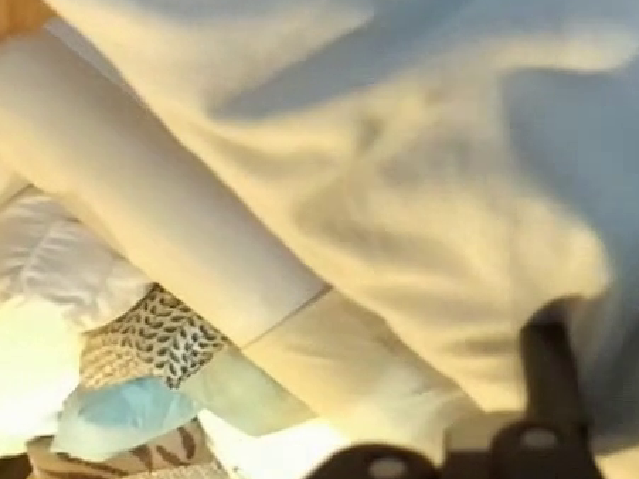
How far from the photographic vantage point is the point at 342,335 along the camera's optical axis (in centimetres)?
169.7

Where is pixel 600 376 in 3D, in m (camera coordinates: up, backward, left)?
(-0.021, -0.156, -0.043)

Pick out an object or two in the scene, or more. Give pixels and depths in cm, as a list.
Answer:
- white cloth [437, 84]: 16.1 cm

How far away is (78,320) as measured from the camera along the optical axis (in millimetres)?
1813

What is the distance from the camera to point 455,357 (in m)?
0.17

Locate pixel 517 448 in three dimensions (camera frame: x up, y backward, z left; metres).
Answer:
(-0.025, -0.123, -0.024)

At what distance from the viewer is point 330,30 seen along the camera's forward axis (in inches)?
6.51

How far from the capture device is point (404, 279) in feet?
0.56

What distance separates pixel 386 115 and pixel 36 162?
5.241ft

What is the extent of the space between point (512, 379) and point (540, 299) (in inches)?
0.63

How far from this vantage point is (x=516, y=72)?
6.14 inches

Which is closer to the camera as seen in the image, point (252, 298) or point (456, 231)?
point (456, 231)

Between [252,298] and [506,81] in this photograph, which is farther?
[252,298]

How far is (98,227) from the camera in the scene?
174.4 centimetres

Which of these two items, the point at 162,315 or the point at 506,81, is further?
the point at 162,315

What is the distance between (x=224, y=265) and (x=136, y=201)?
0.17 meters

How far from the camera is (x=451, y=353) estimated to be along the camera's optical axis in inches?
6.77

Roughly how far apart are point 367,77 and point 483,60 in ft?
0.06
